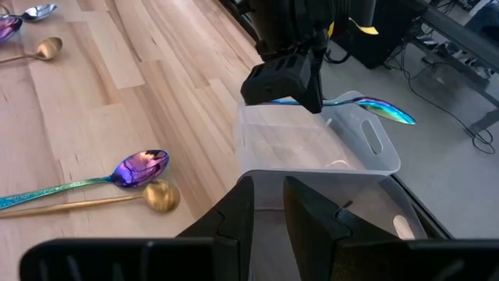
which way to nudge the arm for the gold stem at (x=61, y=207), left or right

left

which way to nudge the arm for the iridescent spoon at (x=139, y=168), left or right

left

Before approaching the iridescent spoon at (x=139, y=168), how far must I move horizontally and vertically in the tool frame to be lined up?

left 5.2 in, then down 2.8 in

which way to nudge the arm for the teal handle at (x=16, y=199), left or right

left

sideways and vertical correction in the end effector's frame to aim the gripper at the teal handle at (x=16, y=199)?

left 9.5 in, then down 3.3 in

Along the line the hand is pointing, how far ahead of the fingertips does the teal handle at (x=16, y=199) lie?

about 4.6 in

